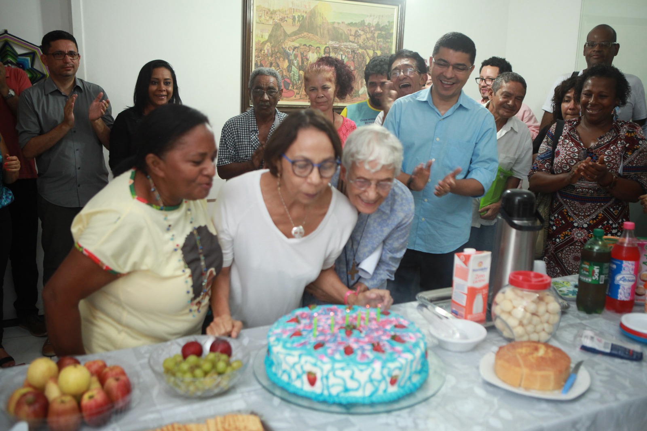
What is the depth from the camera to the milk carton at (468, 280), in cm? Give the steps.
Edge pixels: (473, 248), (467, 319)
Actual span parallel to the image plane ≈ 24.4 cm
Span in pixels = √((473 − 467)² + (319 − 248)²) = 71 px
Focal length ≈ 490 px
Depth = focal length × actual span ÷ span in pixels = 490 × 24.4 ÷ 71 = 168.4 cm
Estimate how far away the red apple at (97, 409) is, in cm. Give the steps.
Edge pixels: (96, 387), (96, 426)
Actual span parallel to the image plane ≈ 8.4 cm
Span in pixels = 426 − 387 = 39 px
Depth = focal length × actual span ÷ span in pixels = 490 × 8.4 ÷ 39 = 105.5 cm
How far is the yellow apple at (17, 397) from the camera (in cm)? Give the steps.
Edge pixels: (29, 386), (8, 413)
Actual span parallel to the image plane ≈ 7.4 cm
Span in pixels = √((29 − 8)² + (413 − 386)²) = 34 px
Depth = focal length × actual span ÷ span in pixels = 490 × 7.4 ÷ 34 = 106.6 cm
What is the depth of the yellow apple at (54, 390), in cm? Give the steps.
Edge pixels: (48, 380), (58, 397)
Actual span parallel to the image plane ≈ 4.4 cm
Span in pixels = √((58 − 48)² + (397 − 380)²) = 20 px
Depth = focal length × actual span ÷ span in pixels = 490 × 4.4 ÷ 20 = 107.8 cm
